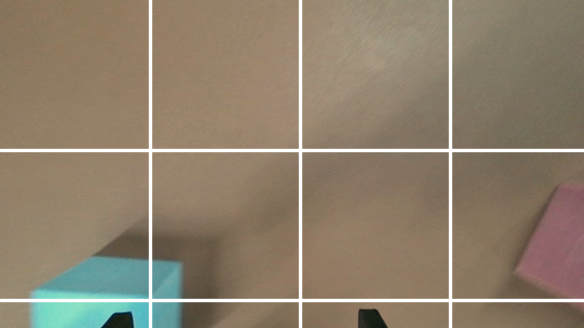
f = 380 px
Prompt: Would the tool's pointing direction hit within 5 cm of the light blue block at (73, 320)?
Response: Nope

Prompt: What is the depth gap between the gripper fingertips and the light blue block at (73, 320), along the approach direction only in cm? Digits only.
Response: 2.7

